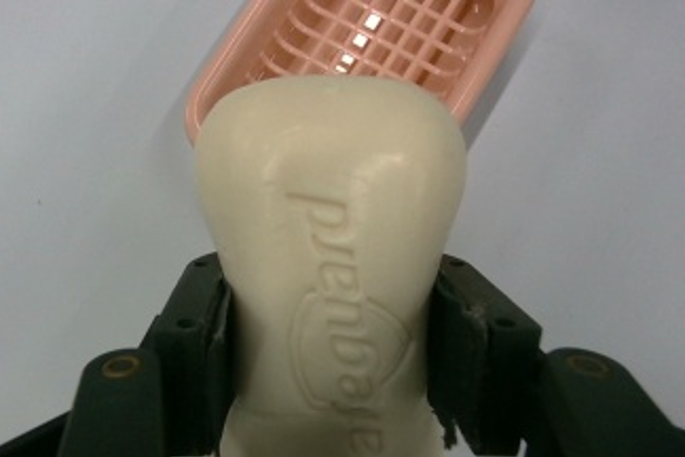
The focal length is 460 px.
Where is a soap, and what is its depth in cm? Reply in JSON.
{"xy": [330, 244], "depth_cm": 7.6}
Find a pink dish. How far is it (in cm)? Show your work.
Position in the image: (493, 49)
Edge pixels: (200, 72), (506, 53)
Apparent size = sqrt((506 - 200)^2 + (72 - 53)^2) = 307 px
Real size ≈ 10.9 cm
Distance = focal length * real size / apparent size = 460 * 10.9 / 307 = 16.3 cm
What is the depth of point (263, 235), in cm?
7.8
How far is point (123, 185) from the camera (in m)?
0.19
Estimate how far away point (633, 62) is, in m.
0.18
